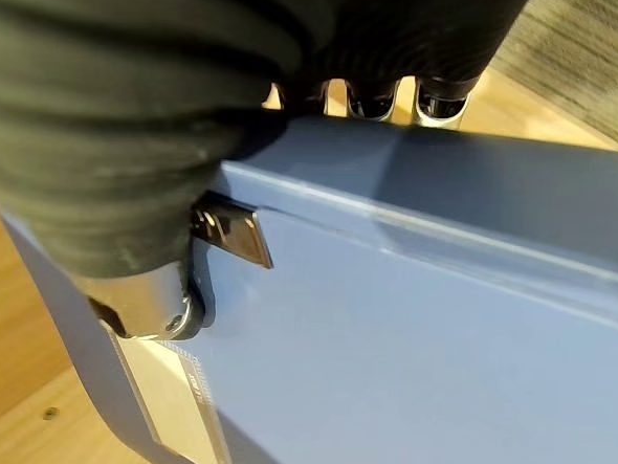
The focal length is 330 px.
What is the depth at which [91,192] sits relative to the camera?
0.06m

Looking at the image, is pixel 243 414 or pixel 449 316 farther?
pixel 243 414

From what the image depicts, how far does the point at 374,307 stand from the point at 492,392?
0.03 meters

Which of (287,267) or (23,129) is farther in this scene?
(287,267)

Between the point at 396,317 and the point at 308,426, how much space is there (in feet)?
0.17

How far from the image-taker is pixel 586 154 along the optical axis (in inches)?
2.68

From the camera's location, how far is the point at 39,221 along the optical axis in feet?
0.20

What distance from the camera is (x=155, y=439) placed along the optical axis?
16.1 cm

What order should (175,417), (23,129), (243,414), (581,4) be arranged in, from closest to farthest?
(23,129), (243,414), (175,417), (581,4)

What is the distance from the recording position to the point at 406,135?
7.7 centimetres

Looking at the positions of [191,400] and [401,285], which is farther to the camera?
[191,400]

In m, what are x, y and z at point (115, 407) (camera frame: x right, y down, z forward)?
(-0.104, 0.094, 0.170)

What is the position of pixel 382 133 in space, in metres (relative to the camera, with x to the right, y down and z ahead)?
(0.017, -0.023, 0.078)

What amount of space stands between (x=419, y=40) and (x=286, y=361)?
82mm

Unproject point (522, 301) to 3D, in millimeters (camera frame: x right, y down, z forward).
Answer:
(35, 11, 55)

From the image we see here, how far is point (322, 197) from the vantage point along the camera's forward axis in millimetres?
63

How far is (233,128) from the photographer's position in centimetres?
6.8

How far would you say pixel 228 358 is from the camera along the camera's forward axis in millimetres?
99

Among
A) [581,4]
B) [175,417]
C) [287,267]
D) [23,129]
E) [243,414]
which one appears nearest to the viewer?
[23,129]

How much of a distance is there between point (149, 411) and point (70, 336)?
0.06 meters

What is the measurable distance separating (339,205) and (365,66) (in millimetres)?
40

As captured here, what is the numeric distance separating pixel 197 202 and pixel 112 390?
14.1cm

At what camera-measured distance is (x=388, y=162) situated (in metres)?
0.07
